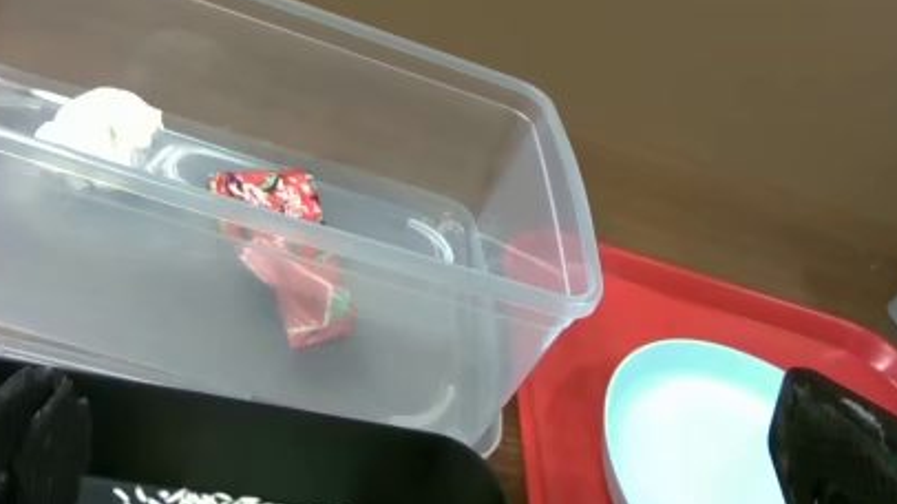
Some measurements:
From the tips of the fingers, how far forward along the approach axis is the red tray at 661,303? No need to be exact. 289mm
Which direction and how far sideways to align the fingertips with the light blue plate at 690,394? No need to be exact. 138mm right
Which way must you shift to be aligned with the red wrapper at 288,268: left or right? left
What distance is the light blue plate from the camera at? No need to be exact. 377mm
